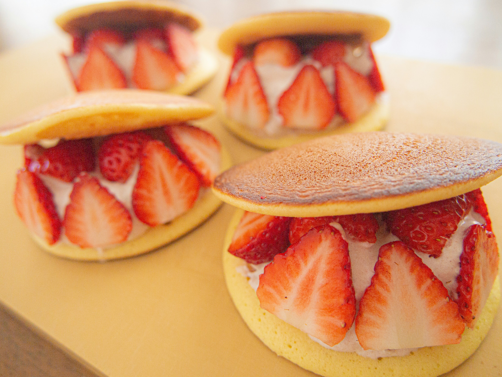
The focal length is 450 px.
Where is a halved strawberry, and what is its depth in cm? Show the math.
Location: (312, 285)
Endpoints: (308, 232), (318, 339)
Span in the image = √((318 − 308)² + (339 − 232)²) = 107 px
True span ≈ 3.5 cm
Depth = focal length × true span ÷ span in the image = 450 × 3.5 ÷ 107 = 14.7 cm
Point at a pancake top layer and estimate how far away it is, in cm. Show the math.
Location: (302, 27)
Endpoints: (222, 33), (388, 21)
Span in the image = √((388 − 222)² + (33 − 21)²) = 166 px
True span ≈ 8.1 cm
Depth = focal length × true span ÷ span in the image = 450 × 8.1 ÷ 166 = 22.0 cm
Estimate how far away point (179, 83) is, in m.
0.296
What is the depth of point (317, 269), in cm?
14.8
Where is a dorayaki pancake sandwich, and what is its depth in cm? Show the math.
Location: (302, 77)
Endpoints: (224, 89), (376, 65)
Span in the image = √((376 − 224)² + (89 − 65)²) = 154 px
True span ≈ 8.1 cm
Depth = focal length × true span ÷ span in the image = 450 × 8.1 ÷ 154 = 23.7 cm
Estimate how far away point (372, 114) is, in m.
0.253
